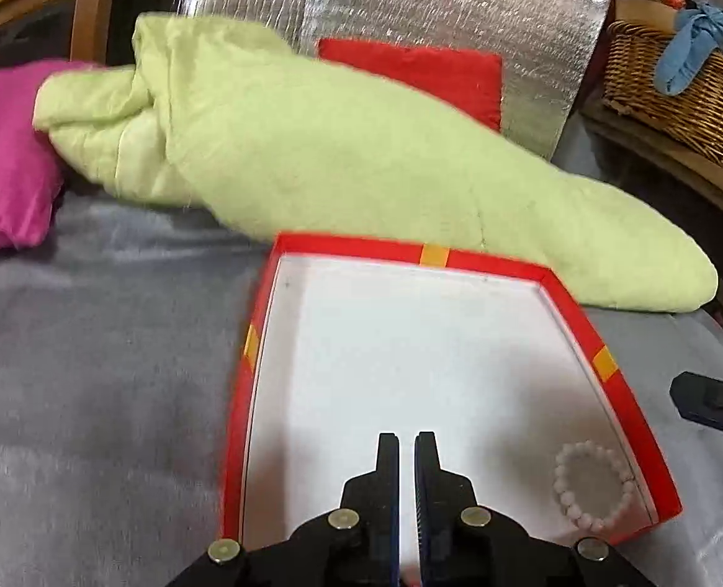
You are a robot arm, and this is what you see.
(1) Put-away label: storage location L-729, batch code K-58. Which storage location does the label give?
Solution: The label gives storage location L-729.
(2) Please tell me whether the green quilt at column 337, row 155 or the red box at column 237, row 403 is farther from the camera.
Solution: It's the green quilt.
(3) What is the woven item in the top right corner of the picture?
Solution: A wicker basket
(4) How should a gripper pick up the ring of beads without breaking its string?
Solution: Grip lightly and lift without pulling
(5) Distance from camera to pixel column 527, row 121 minus distance to pixel column 135, row 503: what is it?
Solution: Depth difference is 26.6 inches.
(6) What distance separates pixel column 113, row 578 from the camera?
Solution: Roughly 4.6 inches.
(7) Camera distance of pixel column 197, row 453?
Solution: 7.3 inches or so.
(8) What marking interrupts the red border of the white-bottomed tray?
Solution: Short yellow patches interrupt the red border.
